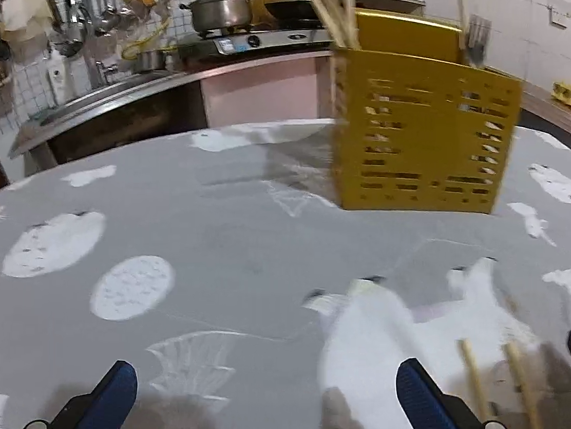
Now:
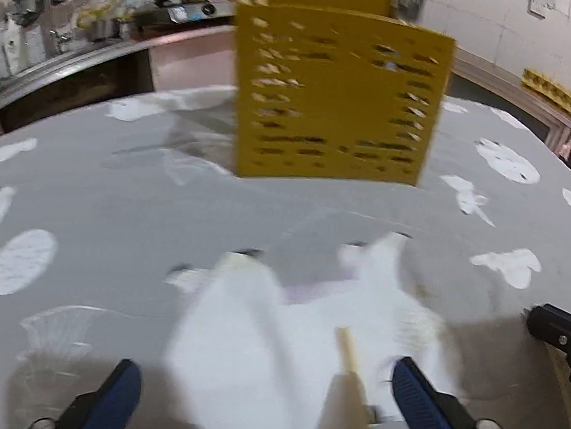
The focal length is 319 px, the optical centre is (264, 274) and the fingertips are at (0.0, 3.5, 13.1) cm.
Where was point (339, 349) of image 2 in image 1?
[462, 358]
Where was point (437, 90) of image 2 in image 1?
[508, 128]
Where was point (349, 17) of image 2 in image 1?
[439, 64]
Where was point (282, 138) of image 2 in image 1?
[383, 174]
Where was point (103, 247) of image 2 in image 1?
[229, 274]
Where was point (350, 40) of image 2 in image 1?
[440, 85]
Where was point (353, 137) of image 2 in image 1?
[443, 172]
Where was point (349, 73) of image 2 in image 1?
[439, 115]
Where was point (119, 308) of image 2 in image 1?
[258, 333]
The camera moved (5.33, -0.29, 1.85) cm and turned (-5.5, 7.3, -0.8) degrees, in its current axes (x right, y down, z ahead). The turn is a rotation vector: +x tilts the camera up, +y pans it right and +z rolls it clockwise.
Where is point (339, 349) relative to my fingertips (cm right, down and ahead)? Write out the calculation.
In image 1: (462, 358)
Lens distortion: too large to triangulate
Estimated depth: about 14.5 cm
Right of the camera = (x - centre x) * depth / focal length = (339 - 264) * 14.5 / 319 = 3.4 cm
Down from the camera = (y - centre y) * depth / focal length = (349 - 274) * 14.5 / 319 = 3.4 cm
From the fingertips = (right, down, depth) - fingertips = (3.4, 3.4, 14.5) - (0.0, 3.5, 13.1) = (3.4, -0.1, 1.4) cm
Between the fingers? maybe
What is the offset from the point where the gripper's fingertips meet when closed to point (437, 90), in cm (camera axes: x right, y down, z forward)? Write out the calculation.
In image 1: (508, 128)
Lens distortion: too large to triangulate
Estimated depth: about 17.3 cm
Right of the camera: about 12.3 cm
Down from the camera: about -13.1 cm
From the fingertips = (right, down, depth) - fingertips = (12.3, -13.1, 17.3) - (0.0, 3.5, 13.1) = (12.3, -16.6, 4.2) cm
Between the fingers? no
